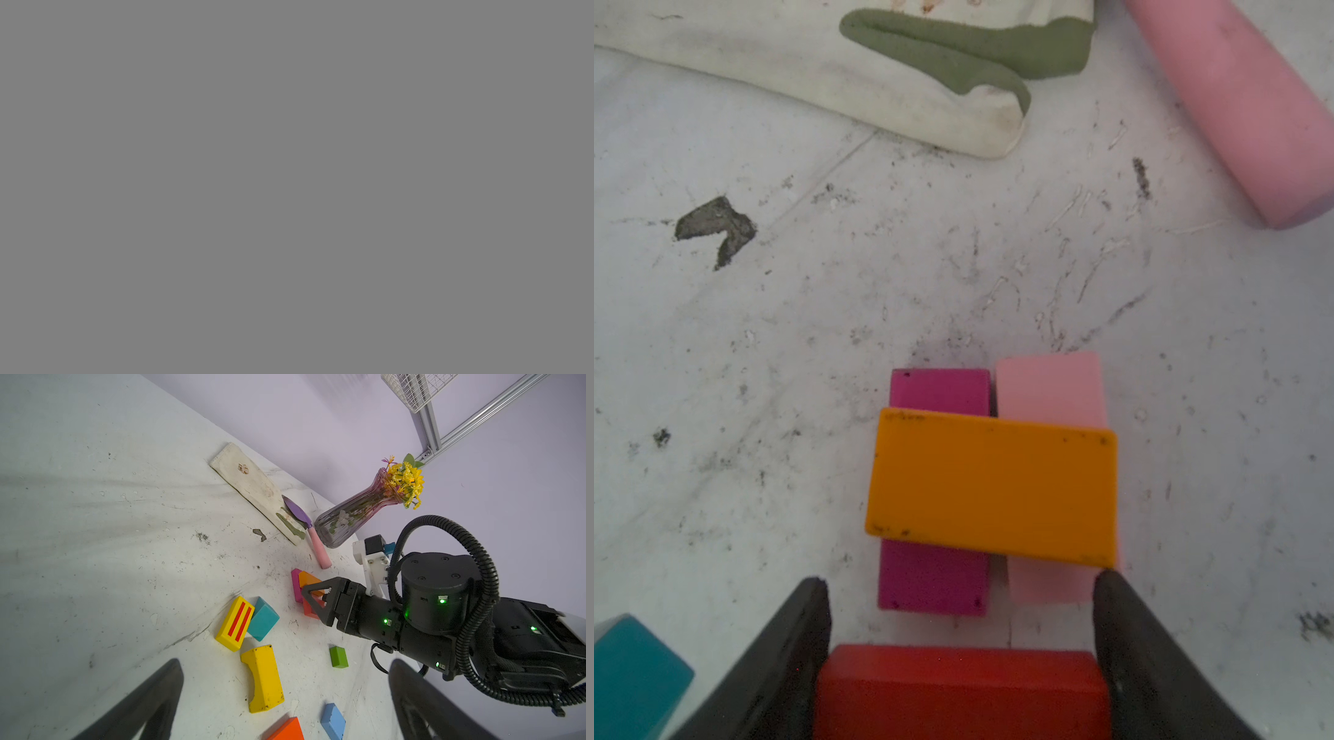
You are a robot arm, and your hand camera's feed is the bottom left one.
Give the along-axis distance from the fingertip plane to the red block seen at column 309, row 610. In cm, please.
21.0 centimeters
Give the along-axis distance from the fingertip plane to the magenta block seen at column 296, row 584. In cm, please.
26.3 centimeters
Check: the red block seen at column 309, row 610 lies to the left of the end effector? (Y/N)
N
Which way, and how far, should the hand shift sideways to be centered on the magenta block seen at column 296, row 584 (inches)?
0.8 inches right
